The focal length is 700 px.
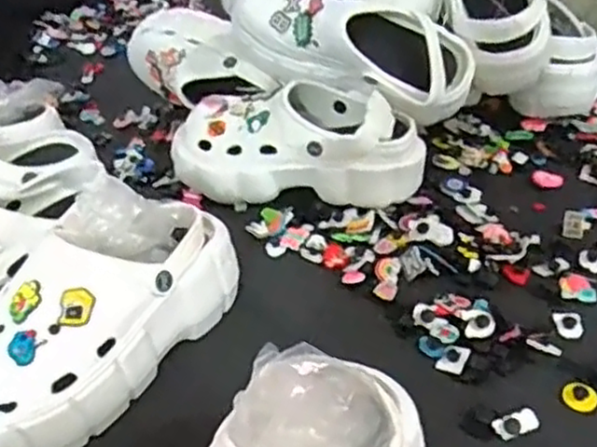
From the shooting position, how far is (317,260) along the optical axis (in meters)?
0.645

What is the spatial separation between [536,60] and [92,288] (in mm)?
494

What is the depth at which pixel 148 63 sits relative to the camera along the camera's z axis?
2.800ft

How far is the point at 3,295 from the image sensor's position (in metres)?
0.499

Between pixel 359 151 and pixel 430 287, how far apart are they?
0.470 ft

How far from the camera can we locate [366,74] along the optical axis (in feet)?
2.253

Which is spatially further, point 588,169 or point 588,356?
point 588,169

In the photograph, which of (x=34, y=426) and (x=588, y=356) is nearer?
(x=34, y=426)

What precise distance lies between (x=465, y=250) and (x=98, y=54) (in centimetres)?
69.2

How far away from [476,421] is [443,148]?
1.217 feet

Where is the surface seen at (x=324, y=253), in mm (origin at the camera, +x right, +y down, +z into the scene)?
(24, 28, 649)

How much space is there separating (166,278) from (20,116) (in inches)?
13.52

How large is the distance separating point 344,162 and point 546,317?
0.227 meters

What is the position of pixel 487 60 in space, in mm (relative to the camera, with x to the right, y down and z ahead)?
(194, -167, 716)

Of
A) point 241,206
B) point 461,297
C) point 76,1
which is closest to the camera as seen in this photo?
point 461,297

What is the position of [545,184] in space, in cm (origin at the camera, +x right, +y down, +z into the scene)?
(25.4, -4.0, 71.9)

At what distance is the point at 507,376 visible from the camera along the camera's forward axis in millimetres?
521

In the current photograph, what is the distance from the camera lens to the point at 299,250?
659mm

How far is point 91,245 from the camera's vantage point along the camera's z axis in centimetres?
51.8

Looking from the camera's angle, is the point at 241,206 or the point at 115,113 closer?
the point at 241,206

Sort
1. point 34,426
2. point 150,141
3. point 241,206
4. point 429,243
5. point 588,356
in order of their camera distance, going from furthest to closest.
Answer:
point 150,141
point 241,206
point 429,243
point 588,356
point 34,426

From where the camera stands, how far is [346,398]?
344 millimetres

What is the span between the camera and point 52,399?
1.539 ft
